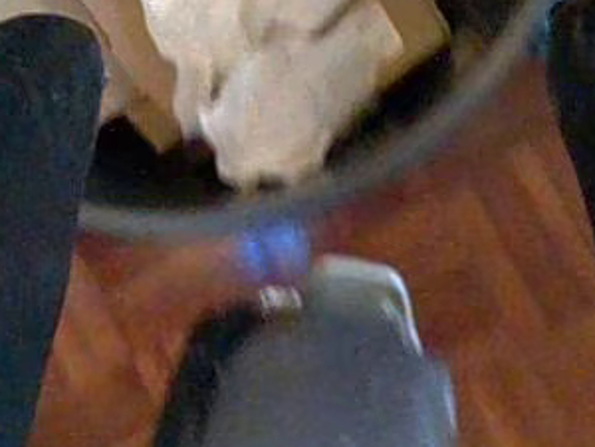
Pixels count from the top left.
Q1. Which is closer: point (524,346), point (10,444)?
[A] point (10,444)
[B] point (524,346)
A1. A

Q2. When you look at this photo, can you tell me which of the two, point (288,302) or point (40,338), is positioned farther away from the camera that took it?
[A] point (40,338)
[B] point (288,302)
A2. B

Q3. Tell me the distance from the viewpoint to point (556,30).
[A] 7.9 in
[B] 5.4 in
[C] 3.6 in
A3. C

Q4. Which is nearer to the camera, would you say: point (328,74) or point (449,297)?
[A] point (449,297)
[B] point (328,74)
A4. B

